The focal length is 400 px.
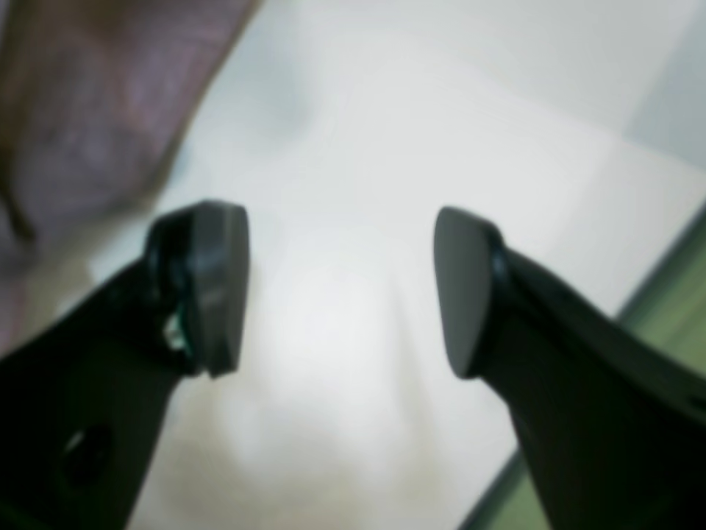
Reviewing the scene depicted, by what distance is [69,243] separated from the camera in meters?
0.123

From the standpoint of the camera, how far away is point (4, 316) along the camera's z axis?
123mm

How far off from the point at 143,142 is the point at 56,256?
0.045m

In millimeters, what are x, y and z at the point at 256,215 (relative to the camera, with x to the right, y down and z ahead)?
(-35, -18, 146)

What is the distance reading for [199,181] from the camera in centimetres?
13.4

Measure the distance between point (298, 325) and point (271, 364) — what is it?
0.021 metres

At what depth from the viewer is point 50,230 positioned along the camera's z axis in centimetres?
11.9

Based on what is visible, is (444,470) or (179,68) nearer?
(179,68)

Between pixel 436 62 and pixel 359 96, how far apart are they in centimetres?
3.5

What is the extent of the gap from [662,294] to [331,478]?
0.855ft

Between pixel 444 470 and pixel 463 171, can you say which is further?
pixel 444 470

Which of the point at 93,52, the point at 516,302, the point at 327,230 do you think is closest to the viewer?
the point at 516,302

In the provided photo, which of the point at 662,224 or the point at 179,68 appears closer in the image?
the point at 179,68

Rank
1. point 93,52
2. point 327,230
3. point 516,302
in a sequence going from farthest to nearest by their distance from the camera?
point 327,230 → point 93,52 → point 516,302

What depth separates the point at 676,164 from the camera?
0.803ft

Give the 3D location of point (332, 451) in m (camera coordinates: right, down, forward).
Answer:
(-0.011, 0.096, 0.206)

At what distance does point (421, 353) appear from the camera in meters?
0.209

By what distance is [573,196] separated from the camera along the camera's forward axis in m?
0.216

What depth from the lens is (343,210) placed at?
0.161 metres

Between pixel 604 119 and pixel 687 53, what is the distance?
6.4cm

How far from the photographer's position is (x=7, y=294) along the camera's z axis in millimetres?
121

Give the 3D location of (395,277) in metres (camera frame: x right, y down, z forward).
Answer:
(0.019, 0.006, 0.184)

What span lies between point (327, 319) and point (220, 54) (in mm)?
108
